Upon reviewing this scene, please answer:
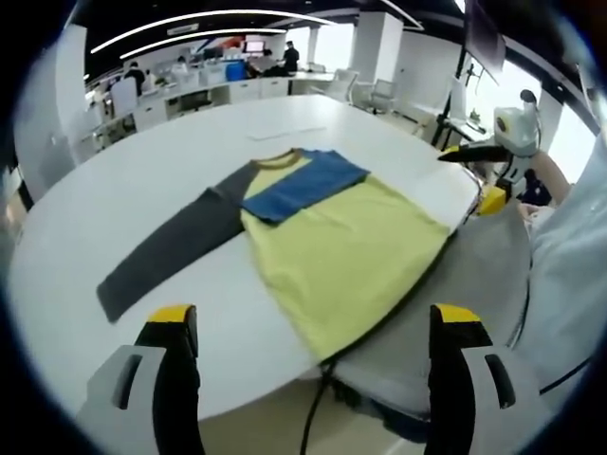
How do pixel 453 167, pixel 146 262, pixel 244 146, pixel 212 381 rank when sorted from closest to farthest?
pixel 212 381
pixel 146 262
pixel 244 146
pixel 453 167

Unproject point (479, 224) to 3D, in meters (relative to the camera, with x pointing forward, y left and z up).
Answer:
(0.411, -0.465, -0.006)

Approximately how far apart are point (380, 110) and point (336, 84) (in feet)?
5.216

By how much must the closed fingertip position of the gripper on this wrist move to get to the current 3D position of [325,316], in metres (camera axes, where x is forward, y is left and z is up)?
(0.113, -0.021, -0.070)

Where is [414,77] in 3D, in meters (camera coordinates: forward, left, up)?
(3.371, -2.463, 3.441)

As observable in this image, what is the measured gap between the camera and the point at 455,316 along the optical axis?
0.237ft

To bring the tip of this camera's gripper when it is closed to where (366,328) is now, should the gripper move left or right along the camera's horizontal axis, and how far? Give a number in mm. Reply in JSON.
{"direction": "right", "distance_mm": 74}

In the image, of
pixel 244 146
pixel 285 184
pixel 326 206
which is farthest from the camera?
pixel 244 146

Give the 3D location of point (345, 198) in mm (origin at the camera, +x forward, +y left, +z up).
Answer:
(411, -71, 48)

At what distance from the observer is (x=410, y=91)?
3.672 m

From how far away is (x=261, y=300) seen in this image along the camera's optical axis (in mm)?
246

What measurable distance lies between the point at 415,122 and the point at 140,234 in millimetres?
5397

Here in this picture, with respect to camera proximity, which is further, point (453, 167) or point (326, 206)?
point (453, 167)

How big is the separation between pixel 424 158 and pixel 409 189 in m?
0.282

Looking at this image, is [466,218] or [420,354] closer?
[420,354]

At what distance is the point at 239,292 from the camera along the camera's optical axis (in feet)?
0.819

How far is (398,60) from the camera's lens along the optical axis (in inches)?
133.28

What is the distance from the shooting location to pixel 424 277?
0.960 ft

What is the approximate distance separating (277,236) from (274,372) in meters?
0.206

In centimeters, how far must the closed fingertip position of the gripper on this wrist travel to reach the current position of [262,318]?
14.0

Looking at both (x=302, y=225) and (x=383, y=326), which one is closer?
(x=383, y=326)

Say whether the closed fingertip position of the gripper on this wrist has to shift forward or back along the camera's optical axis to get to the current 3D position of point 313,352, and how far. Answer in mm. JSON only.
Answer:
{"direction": "forward", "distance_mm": 78}

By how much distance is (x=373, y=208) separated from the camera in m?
0.400

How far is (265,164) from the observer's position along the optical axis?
0.471m

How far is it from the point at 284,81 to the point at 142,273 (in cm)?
271.7

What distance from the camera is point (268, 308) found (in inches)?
9.43

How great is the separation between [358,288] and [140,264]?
0.358m
